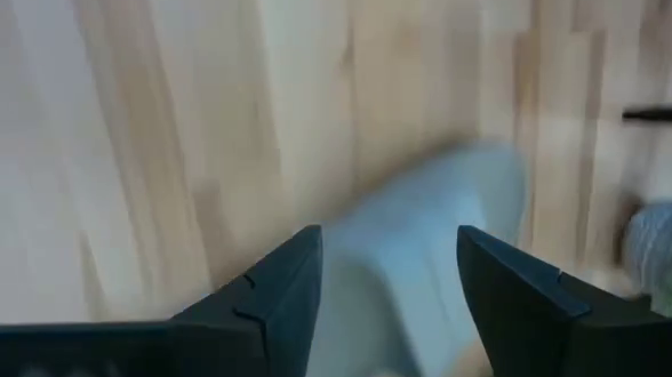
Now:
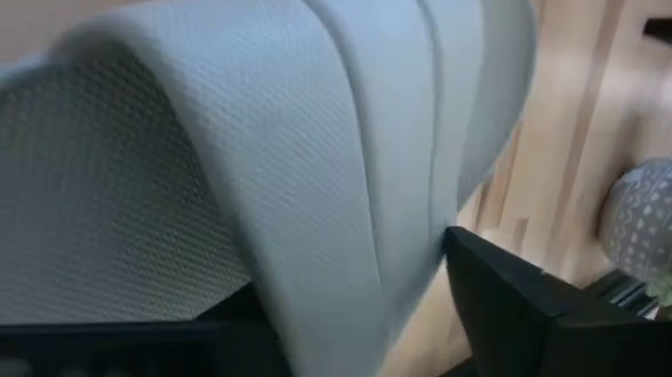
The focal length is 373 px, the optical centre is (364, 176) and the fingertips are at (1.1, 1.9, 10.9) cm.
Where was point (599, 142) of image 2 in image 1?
[604, 194]
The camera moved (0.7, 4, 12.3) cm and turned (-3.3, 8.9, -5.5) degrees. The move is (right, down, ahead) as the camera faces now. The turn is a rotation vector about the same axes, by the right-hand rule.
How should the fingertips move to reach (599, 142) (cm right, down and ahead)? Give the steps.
Match in image 1: (604, 194)
Lens distortion: small
Without the rotation = (604, 194) rotated by (3.3, -8.9, 5.5) degrees = (527, 190)
Disparity in x = 527 - 599 = -72 px
Pixels from centre = 527 - 364 = 163 px
Depth = (focal length * move right - pixels from centre * move ahead) / disparity = (373 * 0.7 - 163 * 12.3) / (-72) = (261.1 - 2004.9) / (-72) = -1743.8 / (-72) = 24.2 cm
Right of the camera ~ 15.4 cm
Down from the camera ~ -2.2 cm
Offset = (right, down, depth) - fingertips = (15.4, -2.2, 24.2) - (1.1, 1.9, 10.9) = (14.3, -4.1, 13.3) cm
Between the fingers? no
